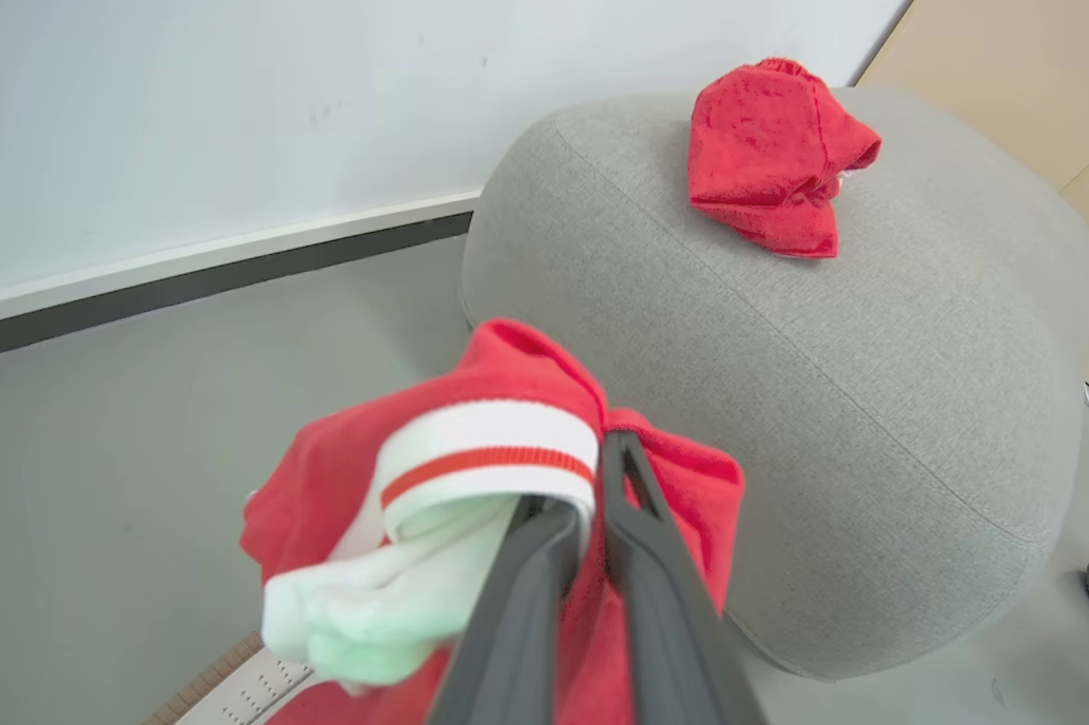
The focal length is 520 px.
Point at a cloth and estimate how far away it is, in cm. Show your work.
Location: (776, 138)
Endpoints: (742, 235), (809, 73)
Size in pixels = √((809 − 742)² + (235 − 73)²) = 175 px
Actual size ≈ 12.6 cm
Depth = focal length × actual size / size in pixels = 520 × 12.6 / 175 = 37.4 cm
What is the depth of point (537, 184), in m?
0.442
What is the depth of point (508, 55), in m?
0.632
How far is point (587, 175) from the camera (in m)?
0.420
